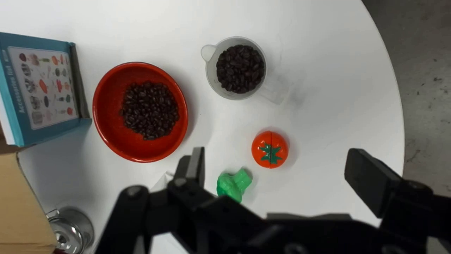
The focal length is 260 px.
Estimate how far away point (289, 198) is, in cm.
46.2
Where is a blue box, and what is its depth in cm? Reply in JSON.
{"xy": [45, 88], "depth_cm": 39.2}
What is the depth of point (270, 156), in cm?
39.8
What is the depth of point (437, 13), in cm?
104.1
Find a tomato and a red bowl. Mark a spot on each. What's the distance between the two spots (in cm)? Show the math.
Tomato: pixel (262, 155), depth: about 40.3 cm
Red bowl: pixel (141, 112), depth: about 46.1 cm
Gap in the image plane: about 22.0 cm
Depth gap = 46.1 - 40.3 = 5.8 cm
Total distance = sqrt(gap in the image plane^2 + depth gap^2) = sqrt(22.0^2 + 5.8^2) = 22.8 cm
